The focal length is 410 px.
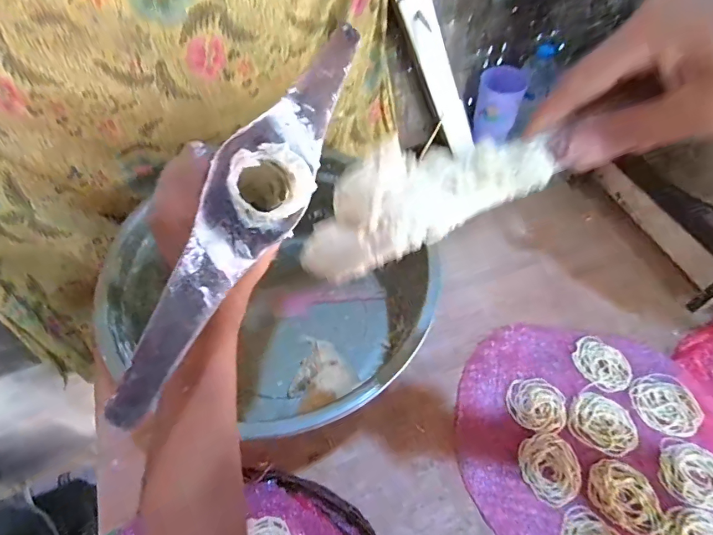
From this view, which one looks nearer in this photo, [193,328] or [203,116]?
[193,328]

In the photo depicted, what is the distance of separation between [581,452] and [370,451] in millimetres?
273

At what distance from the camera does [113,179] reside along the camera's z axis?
601 millimetres

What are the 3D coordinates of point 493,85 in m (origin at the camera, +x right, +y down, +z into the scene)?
(0.274, -0.364, 0.843)

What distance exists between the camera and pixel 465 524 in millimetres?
495

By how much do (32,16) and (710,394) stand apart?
92.9 cm

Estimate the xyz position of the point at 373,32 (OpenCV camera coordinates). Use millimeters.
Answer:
(24, -335, 600)

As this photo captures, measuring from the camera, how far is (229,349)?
316 millimetres

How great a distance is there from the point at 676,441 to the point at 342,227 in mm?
574

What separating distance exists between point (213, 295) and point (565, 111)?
0.714 ft

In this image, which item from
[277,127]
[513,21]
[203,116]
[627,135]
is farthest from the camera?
[513,21]

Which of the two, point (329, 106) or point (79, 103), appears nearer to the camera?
point (329, 106)

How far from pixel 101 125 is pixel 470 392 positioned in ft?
2.010

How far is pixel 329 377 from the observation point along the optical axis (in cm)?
53.5

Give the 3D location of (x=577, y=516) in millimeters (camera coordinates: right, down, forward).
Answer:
(264, 298, 494)

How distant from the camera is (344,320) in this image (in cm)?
64.9

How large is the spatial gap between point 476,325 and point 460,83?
551 millimetres

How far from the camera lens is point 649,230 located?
0.712m

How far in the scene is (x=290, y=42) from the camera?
1.818ft

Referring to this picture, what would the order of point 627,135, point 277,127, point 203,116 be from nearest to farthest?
point 627,135
point 277,127
point 203,116

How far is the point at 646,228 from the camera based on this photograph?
71.5 cm

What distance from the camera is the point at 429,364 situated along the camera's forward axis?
0.599m

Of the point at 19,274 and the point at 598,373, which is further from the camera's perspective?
the point at 19,274
